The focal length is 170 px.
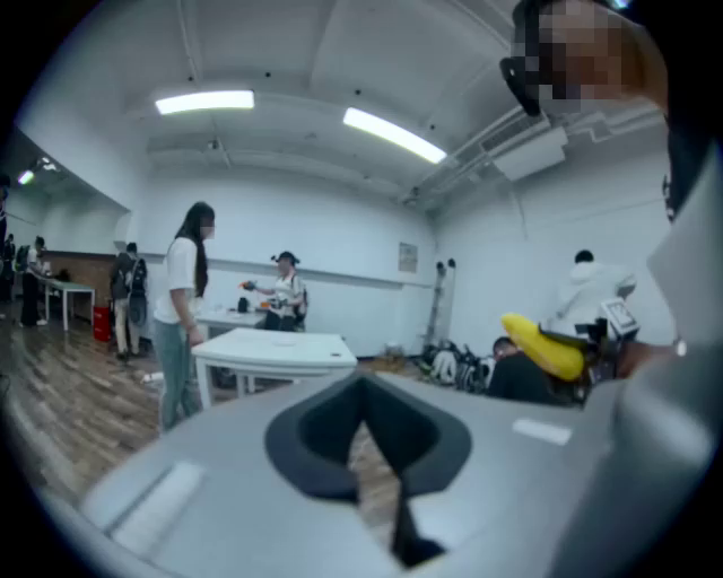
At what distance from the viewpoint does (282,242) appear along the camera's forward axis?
2445mm

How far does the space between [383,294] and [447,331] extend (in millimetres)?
1416

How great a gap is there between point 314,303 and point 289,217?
143.8 centimetres

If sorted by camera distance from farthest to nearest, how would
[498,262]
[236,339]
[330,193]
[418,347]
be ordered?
[418,347] > [330,193] > [498,262] > [236,339]

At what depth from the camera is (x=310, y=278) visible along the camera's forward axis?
8.708ft

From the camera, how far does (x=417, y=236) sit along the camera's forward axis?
132.34 inches

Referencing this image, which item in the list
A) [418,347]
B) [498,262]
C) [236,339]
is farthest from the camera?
[418,347]

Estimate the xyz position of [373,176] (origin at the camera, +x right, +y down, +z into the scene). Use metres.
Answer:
(0.172, -1.833, 2.499)

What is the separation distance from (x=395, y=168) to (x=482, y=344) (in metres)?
3.288

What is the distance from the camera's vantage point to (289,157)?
2.050 m

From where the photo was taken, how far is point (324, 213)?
2.681 meters

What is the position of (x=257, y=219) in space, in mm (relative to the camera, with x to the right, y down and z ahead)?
(-1641, -1069, 2293)

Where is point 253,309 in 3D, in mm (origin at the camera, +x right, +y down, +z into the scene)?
(-1658, 330, 2323)

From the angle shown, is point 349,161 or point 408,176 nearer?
point 349,161

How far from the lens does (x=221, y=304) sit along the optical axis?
216.9cm

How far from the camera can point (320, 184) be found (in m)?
2.651

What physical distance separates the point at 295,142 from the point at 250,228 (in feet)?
4.965

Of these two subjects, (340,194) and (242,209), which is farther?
(340,194)

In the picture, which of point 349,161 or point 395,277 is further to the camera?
point 395,277

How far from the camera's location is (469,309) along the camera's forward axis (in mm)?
2650

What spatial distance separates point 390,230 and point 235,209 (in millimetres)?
2695

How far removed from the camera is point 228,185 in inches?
82.47

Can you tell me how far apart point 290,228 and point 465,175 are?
2951mm
